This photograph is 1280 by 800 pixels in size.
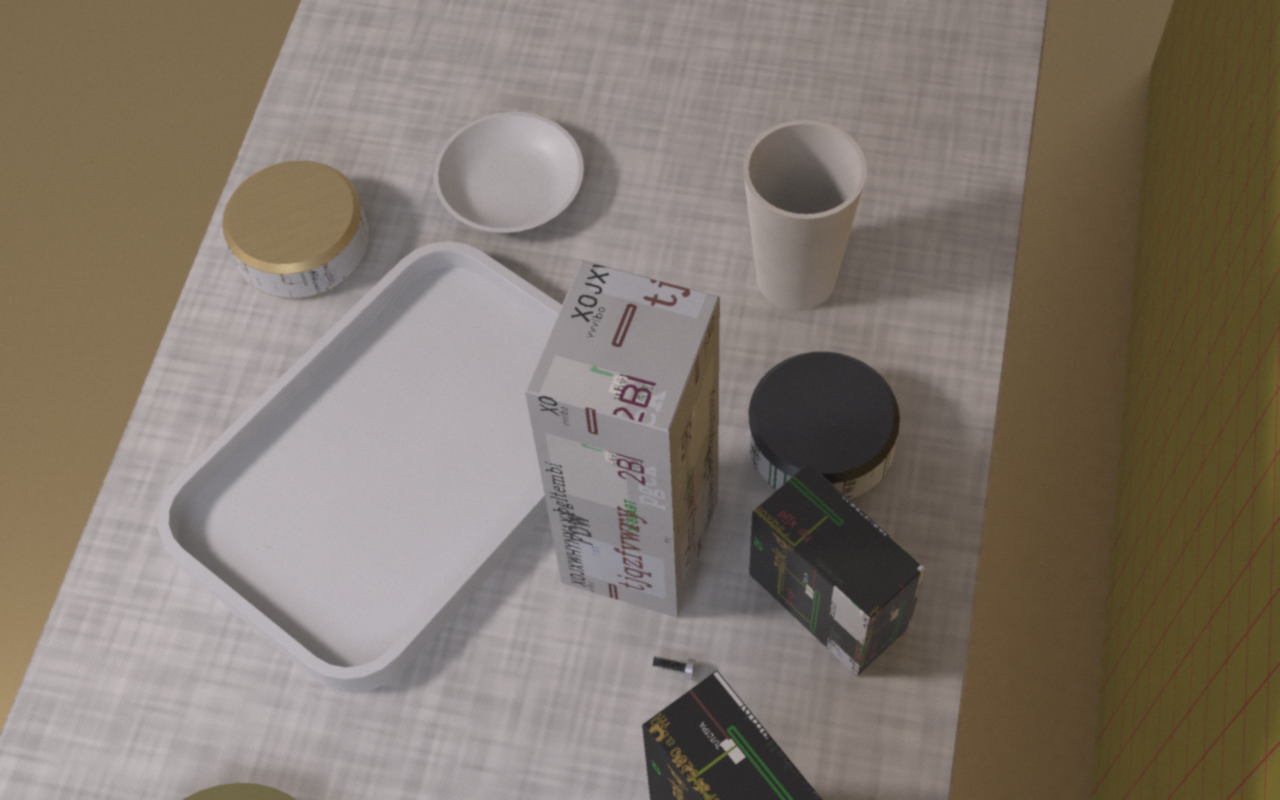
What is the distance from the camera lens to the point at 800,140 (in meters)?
0.960

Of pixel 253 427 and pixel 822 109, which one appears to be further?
pixel 822 109

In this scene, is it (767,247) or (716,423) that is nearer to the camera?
(716,423)

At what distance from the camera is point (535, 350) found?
100.6cm

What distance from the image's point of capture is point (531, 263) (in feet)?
3.416

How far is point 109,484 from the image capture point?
97.5 cm

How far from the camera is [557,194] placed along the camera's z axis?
1.059 meters

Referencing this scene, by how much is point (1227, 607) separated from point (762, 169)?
18.78 inches

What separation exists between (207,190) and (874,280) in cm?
117.0

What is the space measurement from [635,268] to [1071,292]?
0.961 meters

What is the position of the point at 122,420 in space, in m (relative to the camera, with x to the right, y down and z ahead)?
(-0.563, 0.022, 1.830)

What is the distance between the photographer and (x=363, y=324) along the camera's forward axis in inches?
39.88

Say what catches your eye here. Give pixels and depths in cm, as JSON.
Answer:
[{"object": "can", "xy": [823, 422], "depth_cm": 93.8}]

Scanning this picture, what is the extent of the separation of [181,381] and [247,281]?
7.5cm

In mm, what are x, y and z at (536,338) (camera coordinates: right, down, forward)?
(-62, -37, 1010)

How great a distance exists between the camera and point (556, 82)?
1.112 m

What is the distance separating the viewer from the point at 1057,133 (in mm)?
1978

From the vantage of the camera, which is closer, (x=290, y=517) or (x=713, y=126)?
(x=290, y=517)
